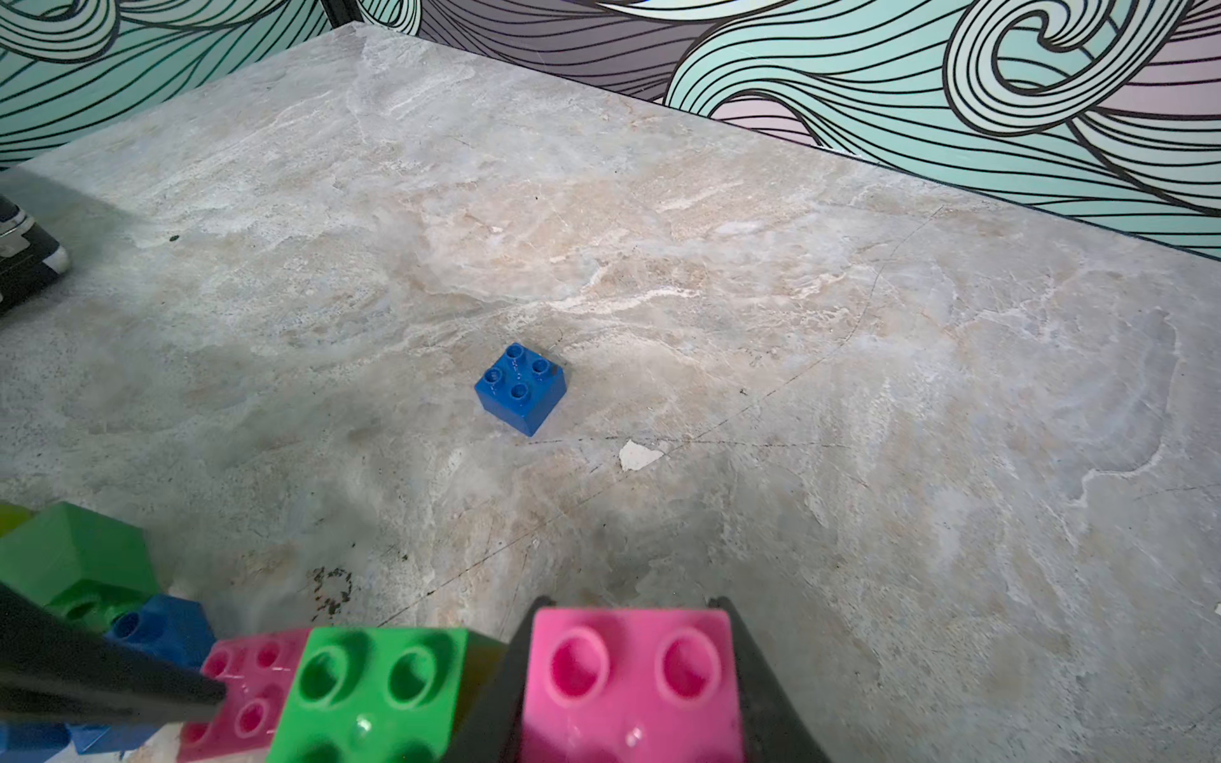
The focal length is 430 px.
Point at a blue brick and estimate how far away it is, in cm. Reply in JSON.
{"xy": [519, 390], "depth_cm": 20.9}
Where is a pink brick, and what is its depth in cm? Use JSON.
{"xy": [633, 676], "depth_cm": 6.6}
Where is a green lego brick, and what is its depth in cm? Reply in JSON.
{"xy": [383, 690], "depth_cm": 7.9}
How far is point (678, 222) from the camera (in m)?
0.319
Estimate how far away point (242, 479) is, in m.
0.199
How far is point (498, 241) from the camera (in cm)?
30.2
